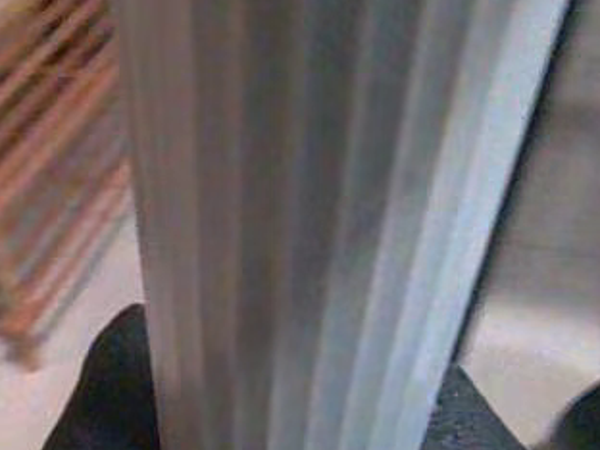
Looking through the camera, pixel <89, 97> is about 35.5 inches away.
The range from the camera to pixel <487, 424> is 2.7 inches.
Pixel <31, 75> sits 38.4 inches from the camera.
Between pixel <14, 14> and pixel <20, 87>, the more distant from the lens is pixel <20, 87>.
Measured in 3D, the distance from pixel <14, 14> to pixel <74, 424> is 29.0 inches.
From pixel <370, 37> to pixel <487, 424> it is 1.4 inches.
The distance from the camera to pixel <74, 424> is 2.6 inches.
